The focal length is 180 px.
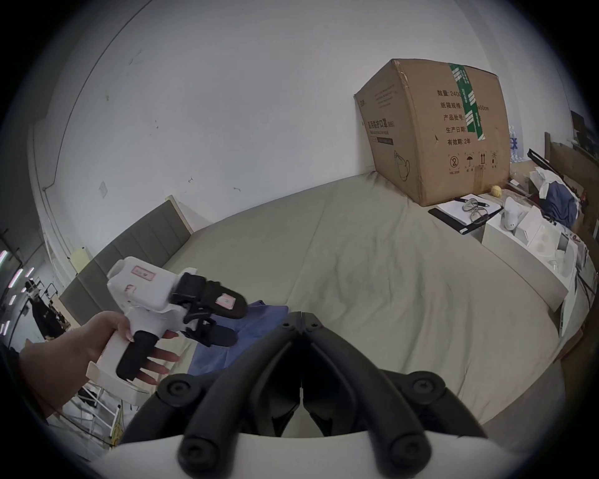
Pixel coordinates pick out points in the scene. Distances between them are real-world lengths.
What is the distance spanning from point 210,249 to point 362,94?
1.13 meters

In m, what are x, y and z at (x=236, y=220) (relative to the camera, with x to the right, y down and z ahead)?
(-0.398, -0.123, 1.087)

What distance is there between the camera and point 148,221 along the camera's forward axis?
0.95m

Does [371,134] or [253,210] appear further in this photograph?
[253,210]

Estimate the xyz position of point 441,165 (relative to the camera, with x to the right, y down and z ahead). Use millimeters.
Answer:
(466, -242, 424)

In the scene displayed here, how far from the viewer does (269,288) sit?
444 millimetres

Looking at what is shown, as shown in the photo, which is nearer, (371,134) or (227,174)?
(371,134)

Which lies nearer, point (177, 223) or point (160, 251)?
point (160, 251)

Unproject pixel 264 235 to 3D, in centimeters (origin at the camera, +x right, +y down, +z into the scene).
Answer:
(-14.9, -1.9, 74.2)

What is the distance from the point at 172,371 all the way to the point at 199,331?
250 mm

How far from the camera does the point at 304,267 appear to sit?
18.57 inches

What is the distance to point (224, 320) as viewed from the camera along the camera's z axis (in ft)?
1.19

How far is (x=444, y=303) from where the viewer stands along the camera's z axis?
0.24 m

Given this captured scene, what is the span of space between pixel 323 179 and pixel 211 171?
30.85 inches

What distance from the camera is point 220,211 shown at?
1.27 m

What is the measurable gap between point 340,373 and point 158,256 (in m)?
1.35

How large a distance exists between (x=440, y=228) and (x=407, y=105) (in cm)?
37.3

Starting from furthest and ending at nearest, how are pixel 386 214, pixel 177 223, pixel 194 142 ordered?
pixel 177 223 > pixel 194 142 > pixel 386 214

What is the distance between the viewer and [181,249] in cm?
110.6

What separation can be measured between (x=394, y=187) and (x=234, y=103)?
3.437ft

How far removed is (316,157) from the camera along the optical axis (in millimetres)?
1028

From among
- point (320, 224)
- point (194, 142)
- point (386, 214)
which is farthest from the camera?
point (194, 142)

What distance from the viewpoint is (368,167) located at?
40.43 inches
